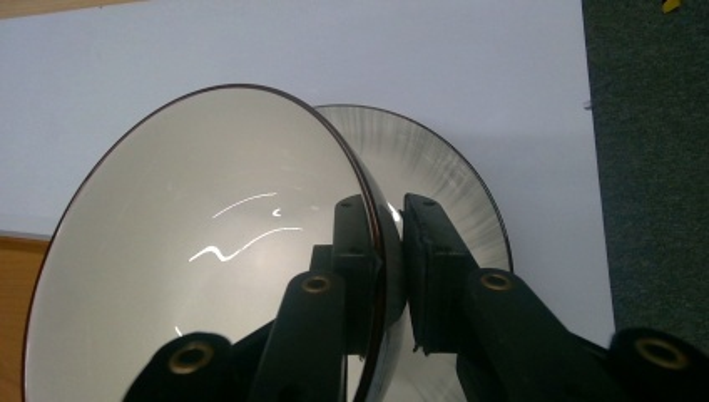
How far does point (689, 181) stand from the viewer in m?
0.784

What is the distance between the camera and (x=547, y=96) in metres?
0.206

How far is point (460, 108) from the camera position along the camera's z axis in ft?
0.710

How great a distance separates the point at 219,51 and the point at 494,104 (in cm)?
20.9

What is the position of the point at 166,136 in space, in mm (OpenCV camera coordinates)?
(-73, -25, 142)

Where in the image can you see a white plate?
(443, 168)

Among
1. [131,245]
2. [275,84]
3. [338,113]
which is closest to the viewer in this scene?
[131,245]

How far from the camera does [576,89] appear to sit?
8.01 inches

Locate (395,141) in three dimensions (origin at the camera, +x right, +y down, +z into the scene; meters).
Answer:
(0.022, -0.031, 0.190)

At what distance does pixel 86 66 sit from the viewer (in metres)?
0.322

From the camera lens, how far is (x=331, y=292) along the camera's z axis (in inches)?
2.61

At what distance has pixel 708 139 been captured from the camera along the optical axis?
80.2cm

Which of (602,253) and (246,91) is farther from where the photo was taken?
(602,253)

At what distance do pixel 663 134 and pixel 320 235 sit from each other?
1000 millimetres

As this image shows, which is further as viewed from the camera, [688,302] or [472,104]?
[688,302]

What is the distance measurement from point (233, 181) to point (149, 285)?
60 millimetres

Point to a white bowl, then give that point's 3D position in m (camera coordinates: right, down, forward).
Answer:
[208,243], at (-0.067, 0.020, 0.167)

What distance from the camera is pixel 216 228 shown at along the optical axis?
166mm

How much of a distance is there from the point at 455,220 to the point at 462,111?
0.074 meters
